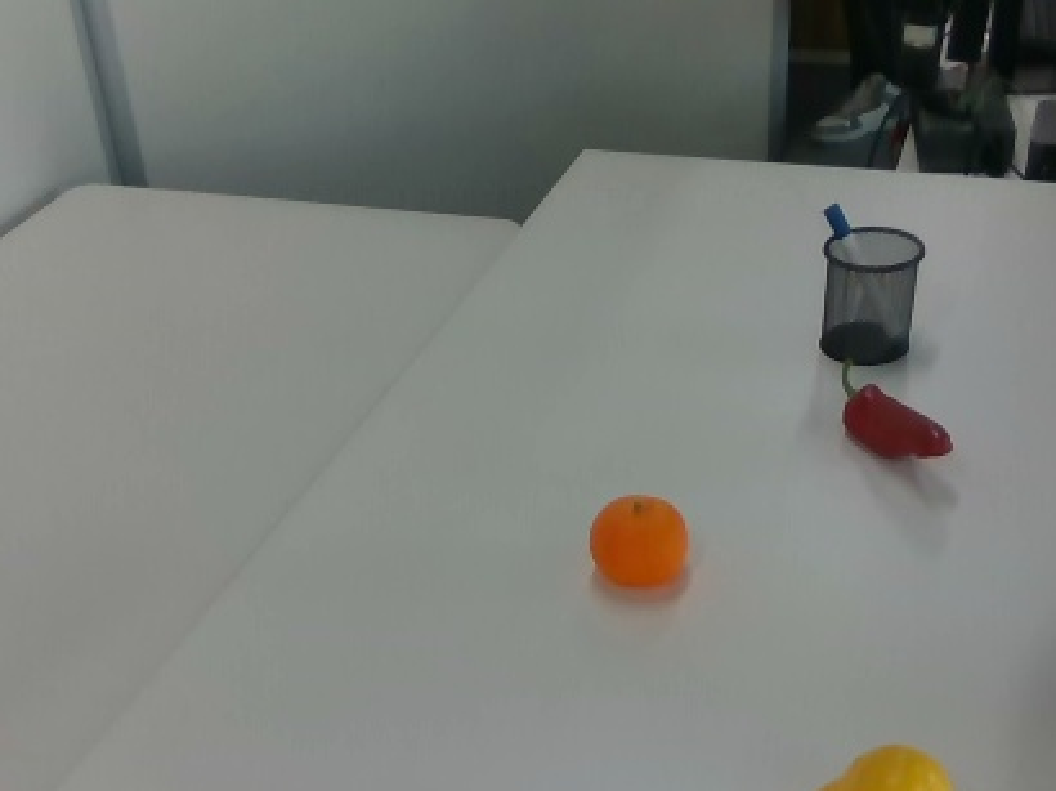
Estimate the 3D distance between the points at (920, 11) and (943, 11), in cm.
1.8
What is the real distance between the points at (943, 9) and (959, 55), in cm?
10.8
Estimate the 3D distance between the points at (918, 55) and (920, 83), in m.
0.02
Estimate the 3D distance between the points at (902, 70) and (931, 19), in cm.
3.5
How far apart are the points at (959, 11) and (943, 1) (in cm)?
9.9
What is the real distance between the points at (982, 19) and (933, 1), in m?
0.12
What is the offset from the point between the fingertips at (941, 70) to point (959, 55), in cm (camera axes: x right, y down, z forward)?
2.1, -2.0, 3.2
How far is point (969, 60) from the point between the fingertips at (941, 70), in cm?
4.3
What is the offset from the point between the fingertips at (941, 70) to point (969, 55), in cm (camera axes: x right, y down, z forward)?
2.6, -1.9, 2.9
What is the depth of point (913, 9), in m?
0.90
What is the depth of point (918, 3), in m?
0.90
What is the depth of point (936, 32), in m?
0.92
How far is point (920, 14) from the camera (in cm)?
90.4
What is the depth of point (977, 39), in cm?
100.2
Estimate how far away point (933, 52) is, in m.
0.93
